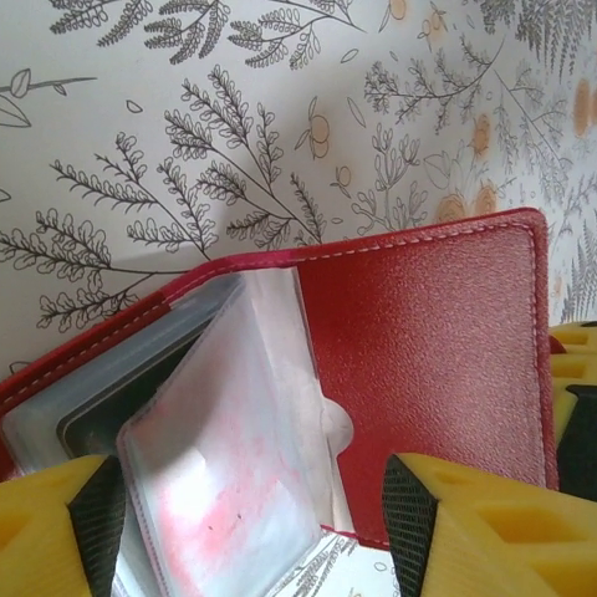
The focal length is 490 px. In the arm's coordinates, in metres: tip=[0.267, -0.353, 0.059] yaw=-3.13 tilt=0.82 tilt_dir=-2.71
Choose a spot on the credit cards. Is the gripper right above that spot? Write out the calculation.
Credit cards: at (91, 422)
Spot straight below the gripper: (197, 448)
Error right in the image ≈ -0.021 m
Error up in the image ≈ 0.010 m
Image right, in the arm's axes = (cos(yaw), sin(yaw)) = (cos(-3.13), sin(-3.13)) = (-1.000, -0.012)
Image up, in the arm's axes = (-sin(yaw), cos(yaw)) = (0.012, -1.000)
Move = error right · image right + error up · image up = -0.021 · (-1.000, -0.012) + 0.010 · (0.012, -1.000) = (0.021, -0.010) m
Goal = tip + move = (0.267, -0.353) + (0.021, -0.010) = (0.288, -0.363) m
Length of the move = √(0.021² + (-0.010)²) = 0.023 m
Lined up (within 0.02 m)? 0.023 ≥ 0.02, so no
